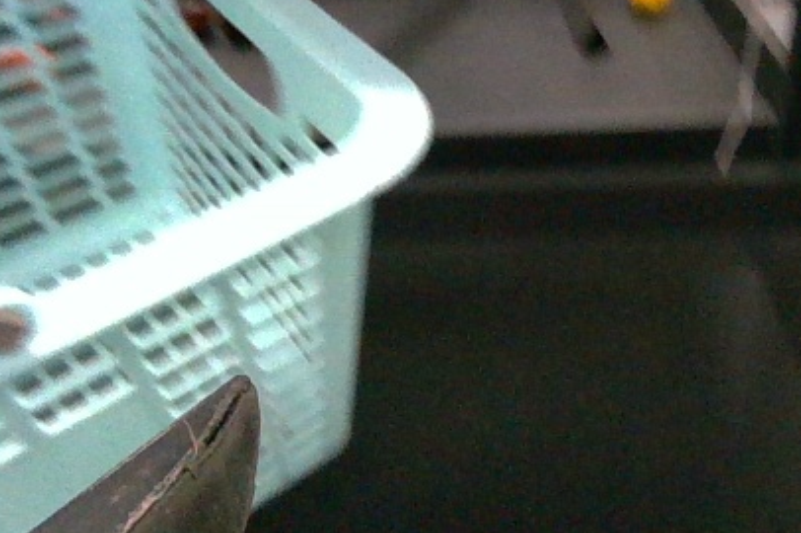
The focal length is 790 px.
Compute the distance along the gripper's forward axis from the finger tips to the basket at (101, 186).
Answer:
13.1 in.
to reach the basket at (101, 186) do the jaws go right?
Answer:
no
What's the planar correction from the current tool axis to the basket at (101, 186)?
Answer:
9.9 in left, then 5.3 in down.
